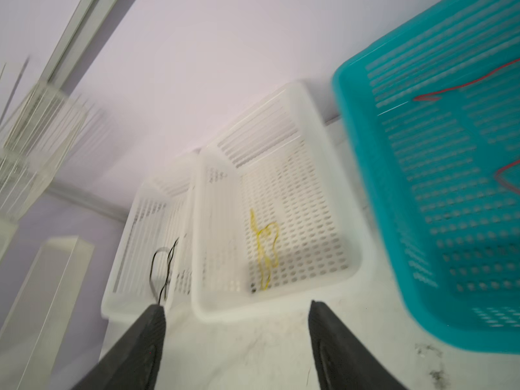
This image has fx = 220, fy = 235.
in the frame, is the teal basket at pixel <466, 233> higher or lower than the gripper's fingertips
The teal basket at pixel <466, 233> is higher in the frame.

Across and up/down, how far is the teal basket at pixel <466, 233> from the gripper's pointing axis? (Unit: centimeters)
The sideways and vertical offset from the gripper's axis to the teal basket at pixel <466, 233> is 27.2 cm to the right and 7.0 cm down.

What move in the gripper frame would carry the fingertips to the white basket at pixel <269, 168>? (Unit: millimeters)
It's 83 mm to the right, 95 mm down and 392 mm forward.

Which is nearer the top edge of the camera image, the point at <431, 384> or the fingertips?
The fingertips are nearer the top of the camera image than the point at <431, 384>.

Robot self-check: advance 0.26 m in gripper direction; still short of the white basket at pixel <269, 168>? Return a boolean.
true

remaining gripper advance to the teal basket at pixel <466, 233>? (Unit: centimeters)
14.0 cm more.

